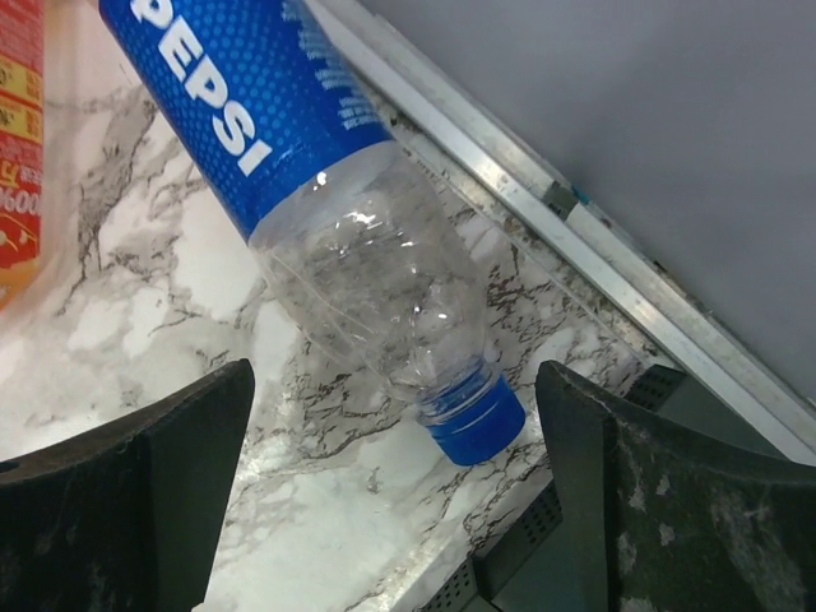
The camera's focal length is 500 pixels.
If I put my fingers on the right side of the blue-capped bottle at column 361, row 254, from the camera's view, are they between the blue-capped bottle at column 361, row 254 and the orange bottle at column 18, row 188?
(a) no
(b) yes
a
If the orange bottle at column 18, row 188 is tapped gently on its left side as the camera sees it, so it shifts a bit, are the blue-capped bottle at column 361, row 254 and the orange bottle at column 18, row 188 further apart or closer together afterwards?
(a) further apart
(b) closer together
b
